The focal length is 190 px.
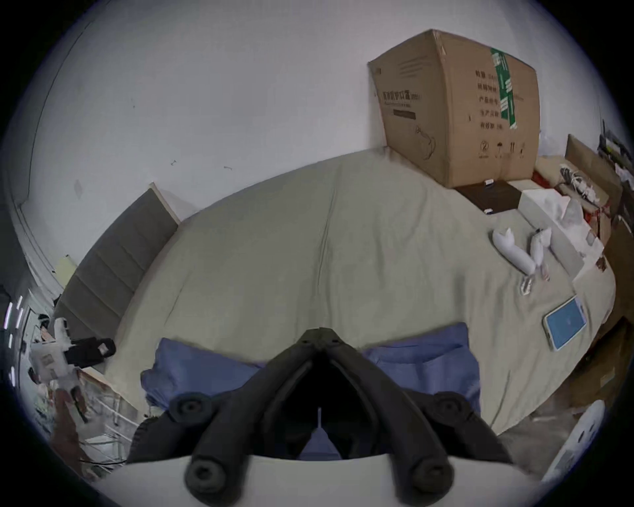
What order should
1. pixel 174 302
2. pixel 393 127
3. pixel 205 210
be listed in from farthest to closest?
pixel 205 210, pixel 393 127, pixel 174 302

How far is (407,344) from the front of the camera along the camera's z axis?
0.785 feet

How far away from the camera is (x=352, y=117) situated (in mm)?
814

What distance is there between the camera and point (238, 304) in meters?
0.398

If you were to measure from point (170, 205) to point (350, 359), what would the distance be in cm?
152.7

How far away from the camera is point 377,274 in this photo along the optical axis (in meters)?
0.347

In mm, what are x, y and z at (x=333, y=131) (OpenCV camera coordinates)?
(90, -660, 868)

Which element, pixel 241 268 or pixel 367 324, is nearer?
pixel 367 324

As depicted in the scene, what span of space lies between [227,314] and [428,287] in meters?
0.420

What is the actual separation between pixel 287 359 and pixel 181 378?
0.368 m

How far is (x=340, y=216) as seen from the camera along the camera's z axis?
516 mm

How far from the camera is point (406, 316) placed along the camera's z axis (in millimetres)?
271

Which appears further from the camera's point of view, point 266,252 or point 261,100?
point 261,100

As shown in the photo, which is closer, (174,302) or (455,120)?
(455,120)

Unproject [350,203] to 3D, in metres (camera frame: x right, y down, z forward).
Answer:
(0.102, -0.154, 0.553)

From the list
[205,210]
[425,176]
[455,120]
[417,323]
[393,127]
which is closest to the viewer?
[417,323]

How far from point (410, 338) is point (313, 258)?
267 mm

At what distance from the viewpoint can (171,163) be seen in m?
0.870

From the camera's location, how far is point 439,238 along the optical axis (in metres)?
0.356

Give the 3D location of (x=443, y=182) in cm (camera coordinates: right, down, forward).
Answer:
(41.0, -23.2, 48.7)

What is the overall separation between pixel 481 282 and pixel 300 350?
355mm

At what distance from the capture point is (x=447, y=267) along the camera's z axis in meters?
0.304

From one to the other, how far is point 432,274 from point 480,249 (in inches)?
5.64
